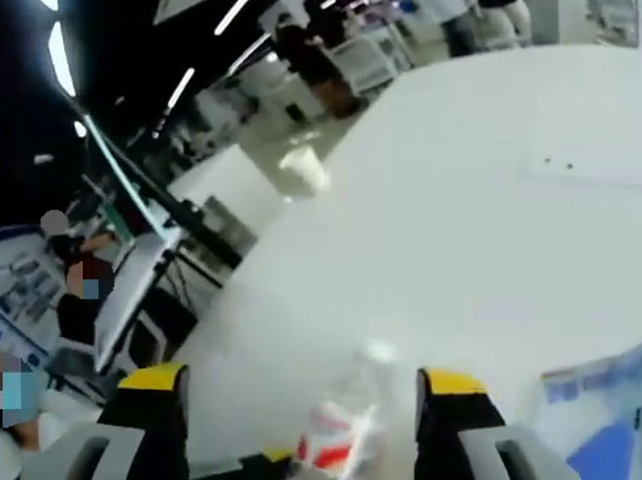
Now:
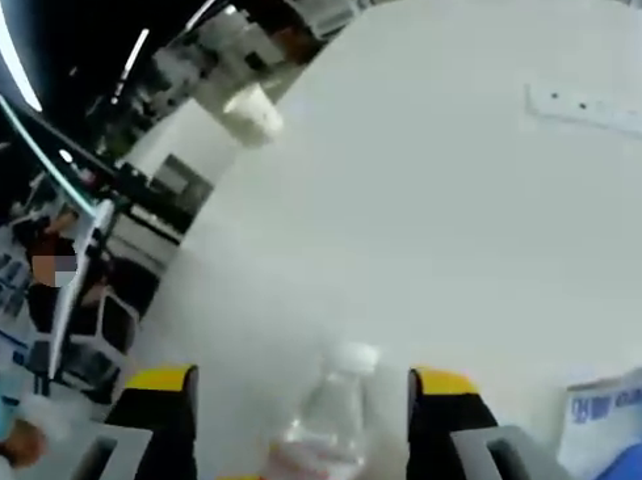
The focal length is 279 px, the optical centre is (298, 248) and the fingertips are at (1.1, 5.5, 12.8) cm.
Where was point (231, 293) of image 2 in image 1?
[279, 315]
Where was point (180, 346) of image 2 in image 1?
[226, 358]
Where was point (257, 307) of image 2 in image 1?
[301, 326]
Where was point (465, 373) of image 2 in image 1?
[470, 371]
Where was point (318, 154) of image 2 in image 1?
[358, 209]
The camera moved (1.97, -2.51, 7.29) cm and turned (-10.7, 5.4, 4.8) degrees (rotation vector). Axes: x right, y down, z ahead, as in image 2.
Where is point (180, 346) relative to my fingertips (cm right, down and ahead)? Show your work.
In image 1: (226, 358)
Lens distortion: large, but it mostly cancels out here
Without the rotation = (226, 358) rotated by (10.7, -5.4, -4.8) degrees = (209, 310)
Shift in y = 310 - 346 = -36 px
Pixels from centre = 310 - 248 = 62 px
Depth = (focal length * move down - pixels from centre * move ahead) / shift = (279 * (-2.51) - 62 * 7.29) / (-36) = (-700.29 - 451.98) / (-36) = -1152.27 / (-36) = 32.0 cm
Right of the camera ≈ -15.2 cm
Down from the camera ≈ 12.7 cm
Offset = (right, down, depth) - fingertips = (-15.2, 12.7, 32.0) - (1.1, 5.5, 12.8) = (-16.3, 7.2, 19.2) cm
If I closed now, would that point be between the fingertips? no
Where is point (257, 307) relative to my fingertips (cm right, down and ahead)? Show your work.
In image 1: (301, 326)
Lens distortion: small
Without the rotation = (301, 326) rotated by (10.7, -5.4, -4.8) degrees = (279, 273)
Shift in y = 273 - 307 = -34 px
Pixels from centre = 273 - 248 = 25 px
Depth = (focal length * move down - pixels from centre * move ahead) / shift = (279 * (-2.51) - 25 * 7.29) / (-34) = (-700.29 - 182.25) / (-34) = -882.54 / (-34) = 26.0 cm
Right of the camera ≈ -3.9 cm
Down from the camera ≈ 5.7 cm
Offset = (right, down, depth) - fingertips = (-3.9, 5.7, 26.0) - (1.1, 5.5, 12.8) = (-5.0, 0.2, 13.2) cm
If I closed now, would that point be between the fingertips? no
